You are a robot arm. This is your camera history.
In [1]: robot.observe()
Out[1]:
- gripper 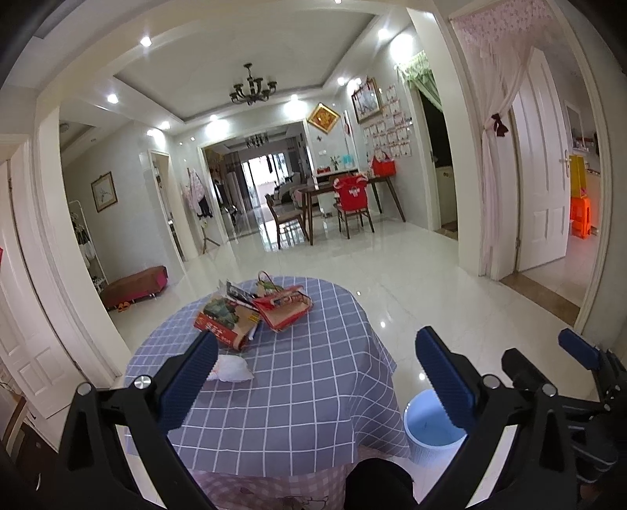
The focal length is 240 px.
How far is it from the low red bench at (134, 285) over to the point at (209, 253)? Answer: Roughly 1.67 metres.
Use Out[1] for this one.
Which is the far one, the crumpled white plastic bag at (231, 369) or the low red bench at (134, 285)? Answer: It's the low red bench.
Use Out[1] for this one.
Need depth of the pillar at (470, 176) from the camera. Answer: Depth: 1.42 metres.
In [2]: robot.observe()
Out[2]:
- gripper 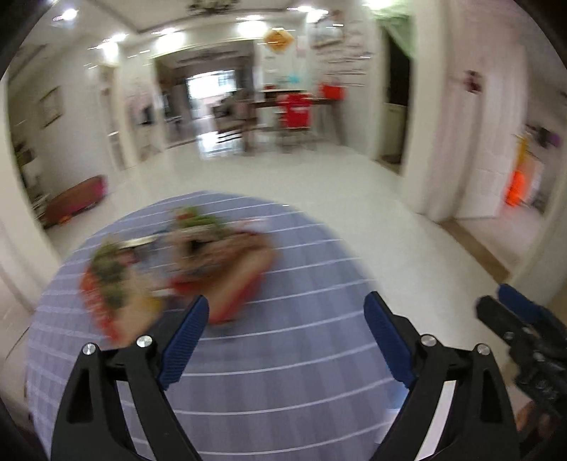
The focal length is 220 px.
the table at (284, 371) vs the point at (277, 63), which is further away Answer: It's the point at (277, 63).
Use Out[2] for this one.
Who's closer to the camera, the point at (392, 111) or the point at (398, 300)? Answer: The point at (398, 300) is nearer.
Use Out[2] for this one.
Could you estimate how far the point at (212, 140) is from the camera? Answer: Somewhere near 3.62 metres.
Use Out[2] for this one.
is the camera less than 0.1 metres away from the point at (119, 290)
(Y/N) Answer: N
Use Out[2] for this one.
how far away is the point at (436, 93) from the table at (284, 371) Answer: approx 1.71 metres
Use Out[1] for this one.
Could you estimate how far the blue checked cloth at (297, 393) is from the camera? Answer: Maybe 0.29 metres.
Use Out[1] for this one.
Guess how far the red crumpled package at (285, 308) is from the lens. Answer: 0.45 metres from the camera.
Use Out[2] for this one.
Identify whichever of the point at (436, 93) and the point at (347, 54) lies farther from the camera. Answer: Probably the point at (347, 54).
